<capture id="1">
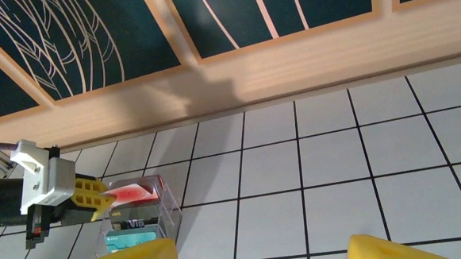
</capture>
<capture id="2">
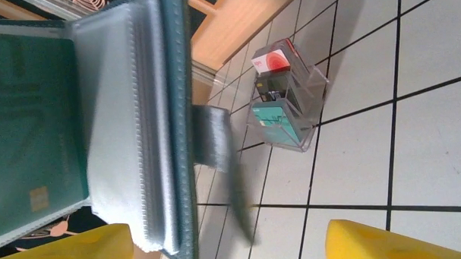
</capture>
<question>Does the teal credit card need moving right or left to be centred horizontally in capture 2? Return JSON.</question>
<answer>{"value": "right"}</answer>
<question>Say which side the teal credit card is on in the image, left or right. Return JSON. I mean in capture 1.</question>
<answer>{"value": "left"}</answer>
